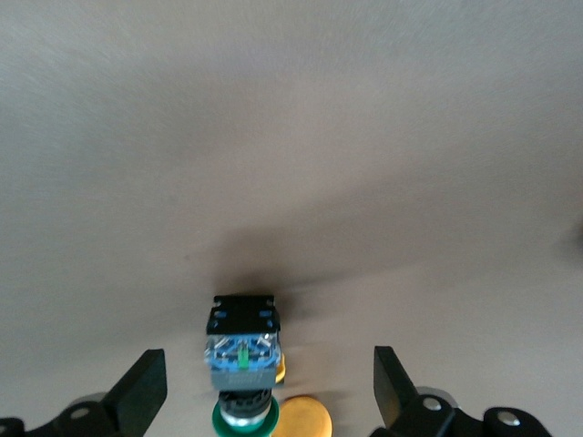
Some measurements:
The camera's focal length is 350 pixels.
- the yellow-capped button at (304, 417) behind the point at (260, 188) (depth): 58 mm.
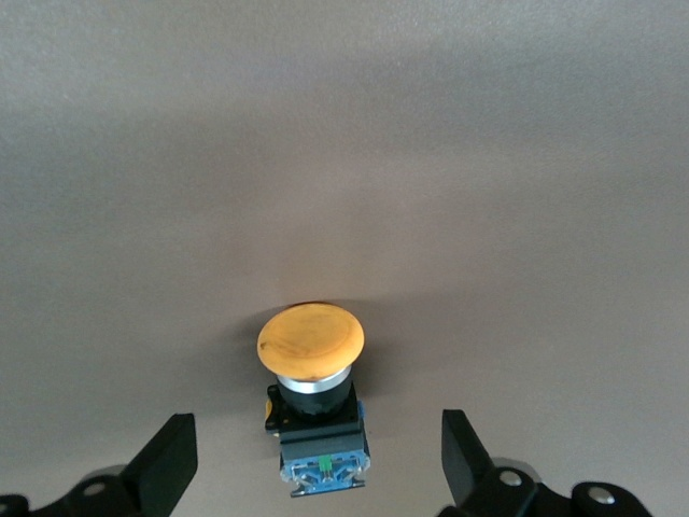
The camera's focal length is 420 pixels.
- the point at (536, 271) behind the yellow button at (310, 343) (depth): 27 mm.
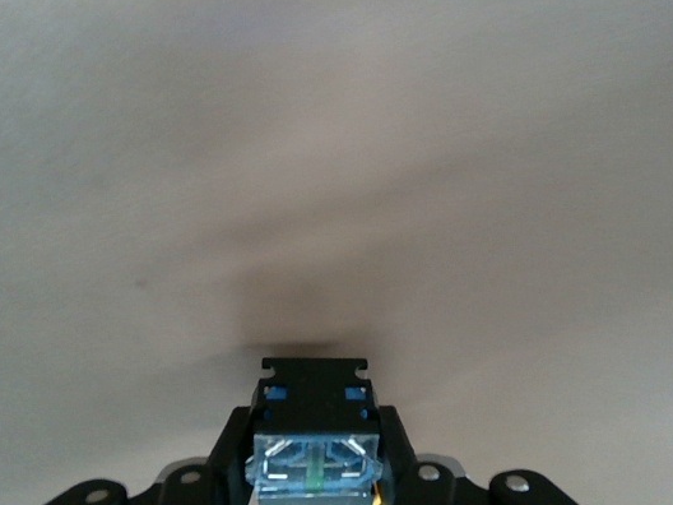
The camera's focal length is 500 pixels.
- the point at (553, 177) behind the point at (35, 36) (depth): 37 mm.
